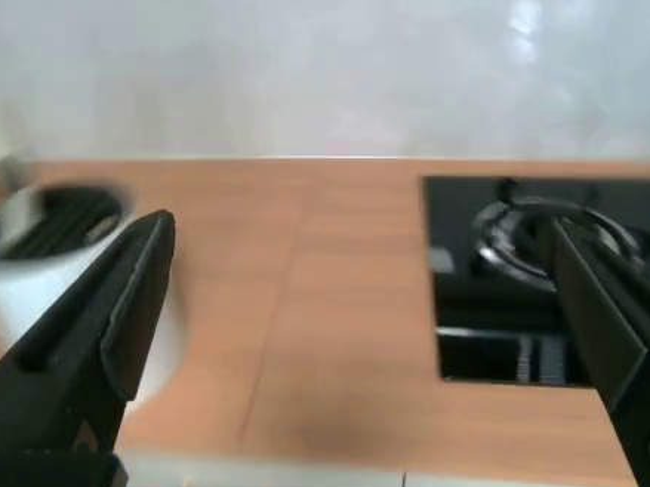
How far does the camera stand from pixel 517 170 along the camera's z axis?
86.0 centimetres

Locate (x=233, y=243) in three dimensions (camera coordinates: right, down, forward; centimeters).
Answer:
(-13.4, 0.0, 71.3)

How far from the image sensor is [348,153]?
91.9 cm

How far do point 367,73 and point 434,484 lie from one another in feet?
2.066

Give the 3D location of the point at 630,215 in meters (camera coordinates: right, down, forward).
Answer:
(0.460, -0.042, 0.727)

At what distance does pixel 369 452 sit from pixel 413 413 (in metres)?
0.060

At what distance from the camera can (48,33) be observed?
83.8cm

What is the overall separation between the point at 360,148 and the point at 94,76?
1.662 feet

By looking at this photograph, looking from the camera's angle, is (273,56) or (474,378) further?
(273,56)

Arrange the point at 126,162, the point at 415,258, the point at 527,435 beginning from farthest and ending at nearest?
the point at 126,162
the point at 415,258
the point at 527,435

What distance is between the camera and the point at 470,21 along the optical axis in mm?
749

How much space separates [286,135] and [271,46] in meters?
0.164

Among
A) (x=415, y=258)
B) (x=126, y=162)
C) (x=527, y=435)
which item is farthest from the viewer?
(x=126, y=162)

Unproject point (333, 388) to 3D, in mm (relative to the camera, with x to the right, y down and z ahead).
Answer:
(10, 152, 507)

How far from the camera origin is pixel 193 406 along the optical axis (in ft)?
1.626

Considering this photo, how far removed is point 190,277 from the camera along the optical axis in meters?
0.655

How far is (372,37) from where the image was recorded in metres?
0.780

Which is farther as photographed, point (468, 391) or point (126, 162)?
point (126, 162)

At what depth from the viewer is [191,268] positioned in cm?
66.9

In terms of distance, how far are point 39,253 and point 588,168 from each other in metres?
0.858

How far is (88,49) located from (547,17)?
0.765m

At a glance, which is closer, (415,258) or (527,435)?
(527,435)

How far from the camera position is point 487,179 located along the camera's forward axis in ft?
2.719
